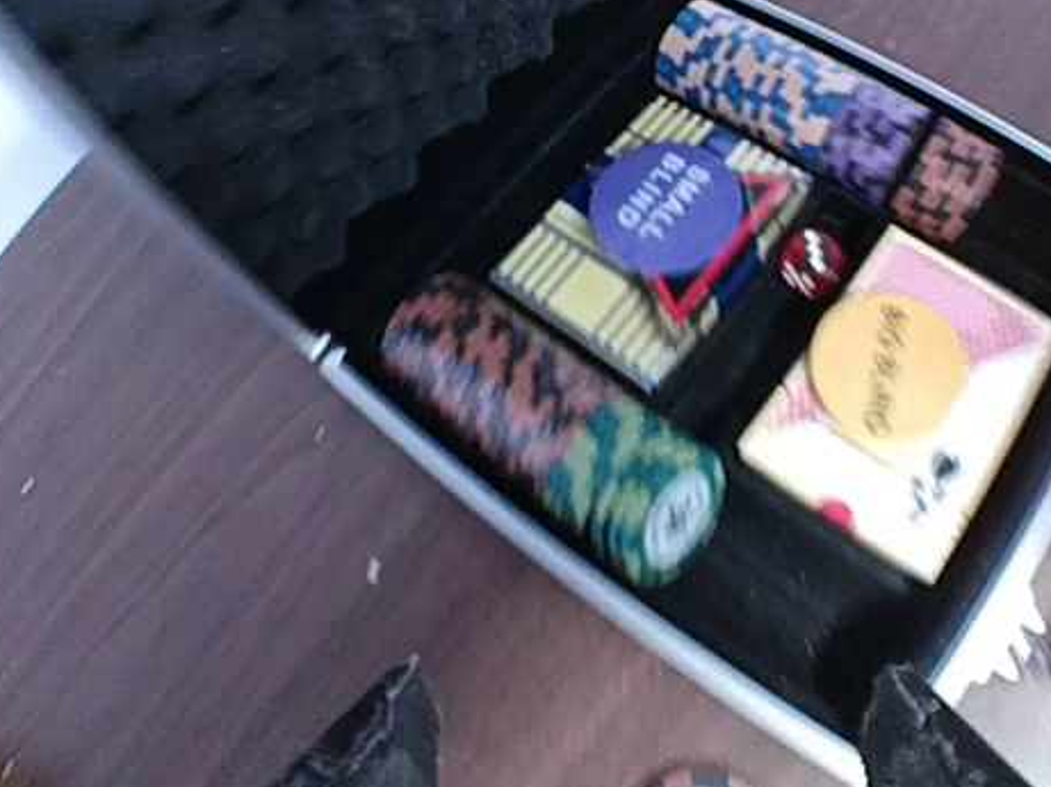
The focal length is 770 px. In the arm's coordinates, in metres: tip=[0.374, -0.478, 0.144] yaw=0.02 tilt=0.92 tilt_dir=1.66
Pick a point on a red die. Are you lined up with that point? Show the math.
Red die: pixel (812, 268)
Spot straight below the gripper: (688, 701)
Error right in the picture ≈ 0.043 m
Error up in the picture ≈ 0.130 m
Picture right, in the arm's axes = (cos(yaw), sin(yaw)) = (cos(0.02), sin(0.02)) = (1.000, 0.020)
Picture up, in the arm's axes = (-sin(yaw), cos(yaw)) = (-0.020, 1.000)
Move = error right × picture right + error up × picture up = 0.043 × (1.000, 0.020) + 0.130 × (-0.020, 1.000) = (0.040, 0.131) m
New position = tip + move = (0.374, -0.478) + (0.040, 0.131) = (0.414, -0.347) m
Distance to move = √(0.040² + 0.131²) = 0.137 m
Lined up (within 0.02 m)? 0.137 ≥ 0.02, so no
